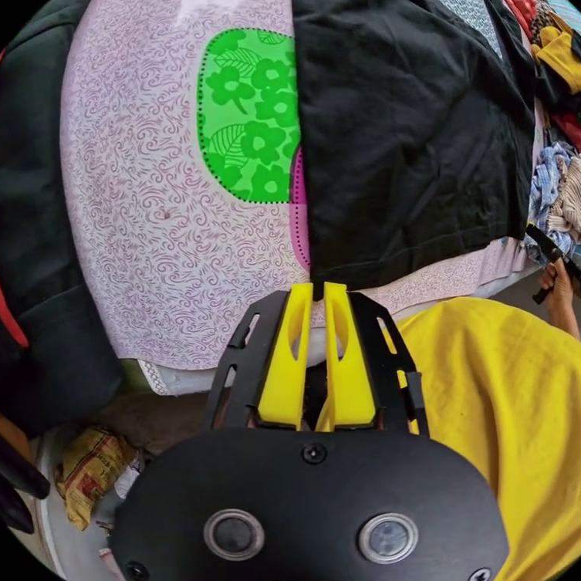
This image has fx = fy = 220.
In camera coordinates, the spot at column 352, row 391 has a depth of 3 inches.
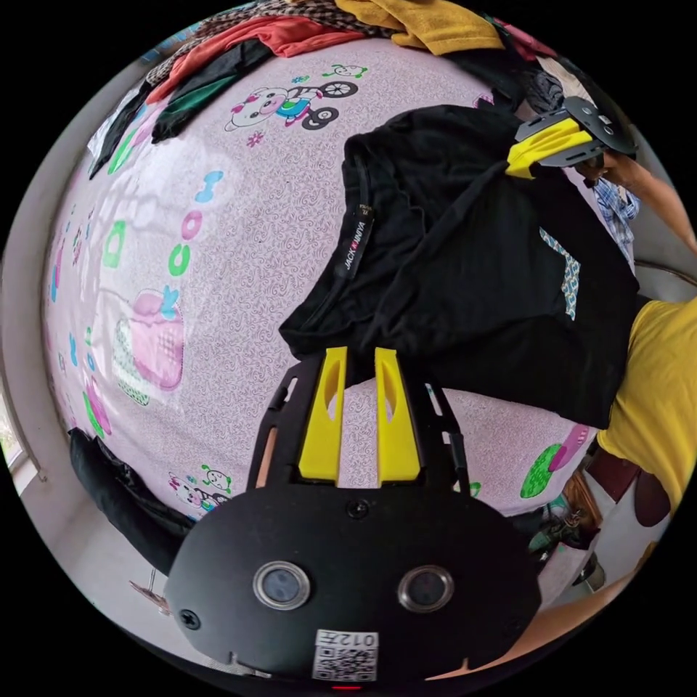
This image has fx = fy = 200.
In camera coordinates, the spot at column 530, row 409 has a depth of 12 inches.
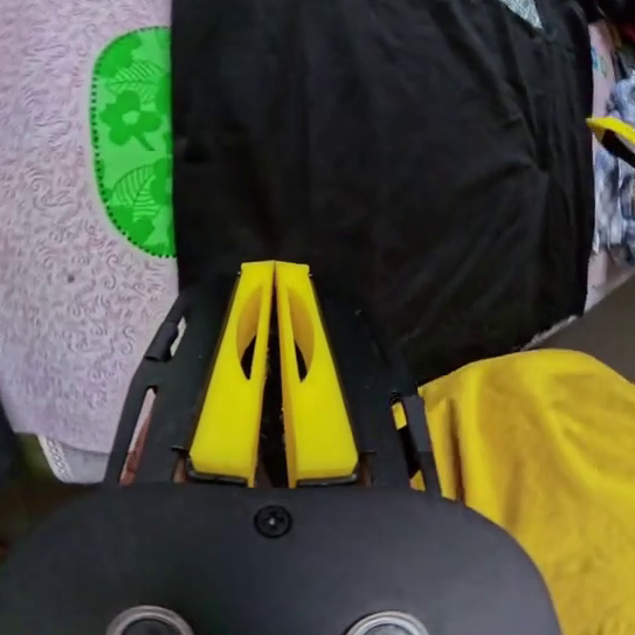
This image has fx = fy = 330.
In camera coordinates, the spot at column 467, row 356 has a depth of 15 inches.
